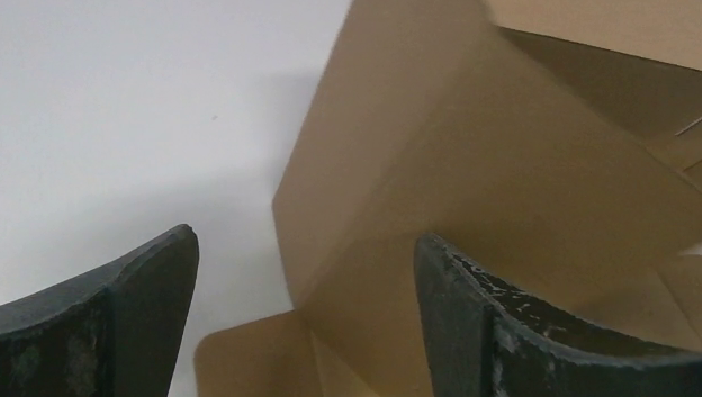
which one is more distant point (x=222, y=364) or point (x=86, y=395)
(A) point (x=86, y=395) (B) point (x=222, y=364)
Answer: B
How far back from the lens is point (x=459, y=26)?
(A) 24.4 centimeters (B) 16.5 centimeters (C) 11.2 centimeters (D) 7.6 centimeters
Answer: C
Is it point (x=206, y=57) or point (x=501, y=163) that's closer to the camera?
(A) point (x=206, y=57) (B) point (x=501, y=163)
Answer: B
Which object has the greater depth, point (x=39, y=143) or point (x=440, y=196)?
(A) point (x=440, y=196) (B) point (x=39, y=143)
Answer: B
